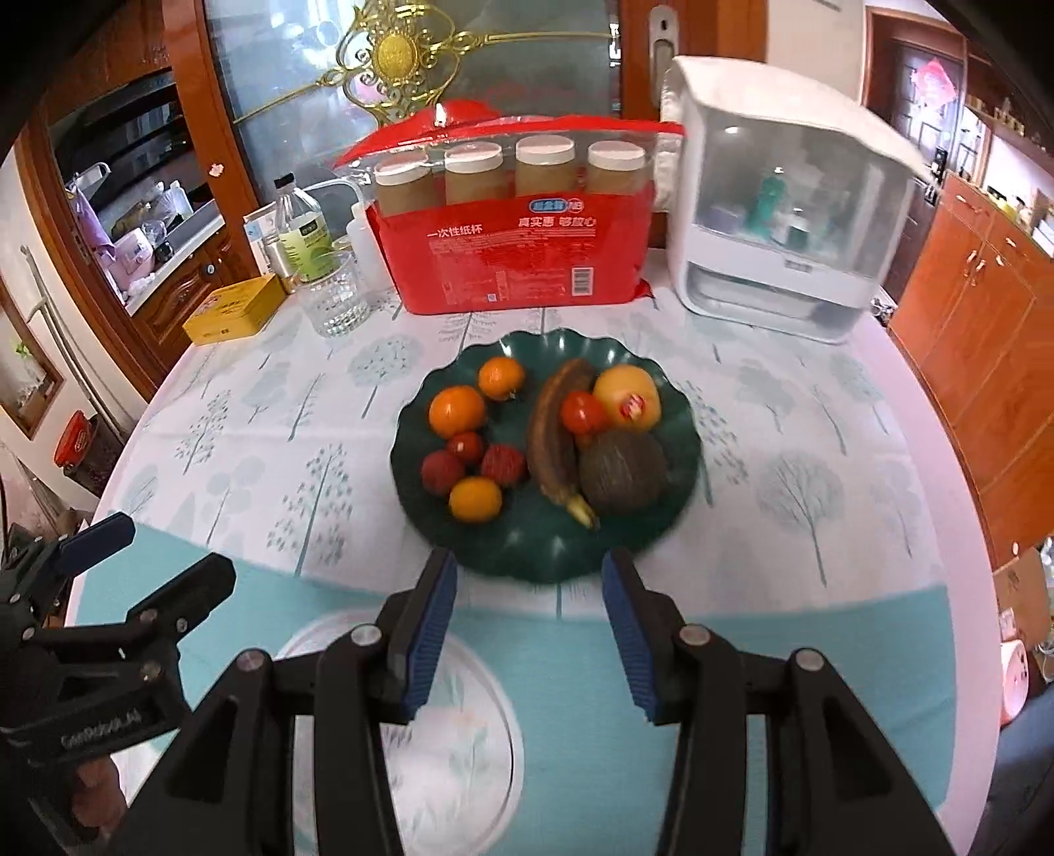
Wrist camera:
the dark avocado breadth:
5.7 cm
distance the brown banana at (551, 444) to the white appliance at (792, 197):
35.1 cm
